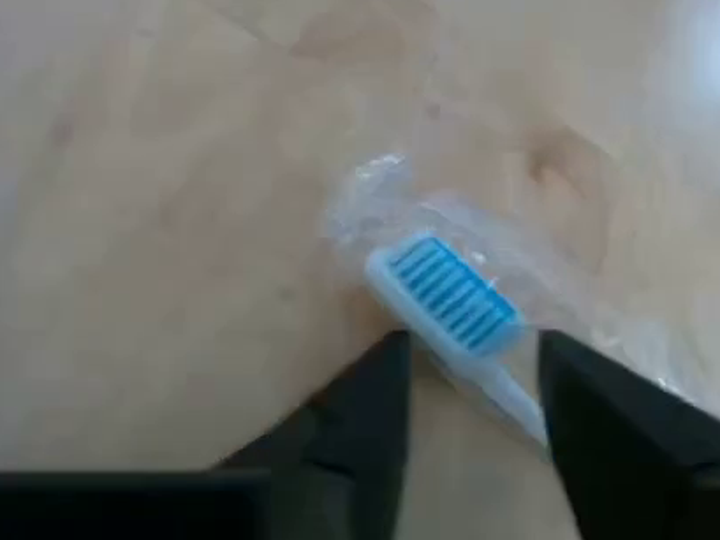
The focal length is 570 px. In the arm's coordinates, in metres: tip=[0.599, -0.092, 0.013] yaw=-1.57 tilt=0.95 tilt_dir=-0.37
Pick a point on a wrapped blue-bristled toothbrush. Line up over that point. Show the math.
Wrapped blue-bristled toothbrush: at (448, 301)
Going straight down, the gripper lands at: (469, 349)
Gap right in the picture ≈ -0.005 m
Gap up in the picture ≈ 0.007 m
Picture right, in the arm's axes = (cos(yaw), sin(yaw)) = (cos(-1.57), sin(-1.57)) = (0.001, -1.000)
Picture up, in the arm's axes = (-sin(yaw), cos(yaw)) = (1.000, 0.001)
Move = gap right × picture right + gap up × picture up = -0.005 × (0.001, -1.000) + 0.007 × (1.000, 0.001) = (0.007, 0.005) m
Goal = tip + move = (0.599, -0.092) + (0.007, 0.005) = (0.606, -0.087) m
Distance to move = √(0.007² + 0.005²) = 0.009 m
Lined up before moving (within 0.02 m)? 0.009 < 0.02, so yes
